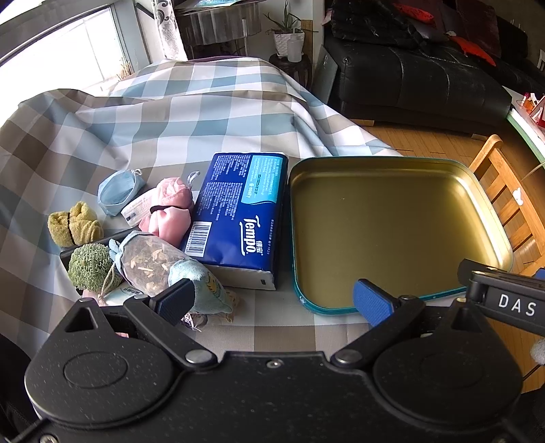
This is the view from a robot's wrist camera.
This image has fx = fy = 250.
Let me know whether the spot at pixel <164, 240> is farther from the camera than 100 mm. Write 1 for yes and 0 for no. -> 1
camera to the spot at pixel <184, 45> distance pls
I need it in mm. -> about 741 mm
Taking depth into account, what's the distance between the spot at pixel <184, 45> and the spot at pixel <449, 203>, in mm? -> about 971 mm
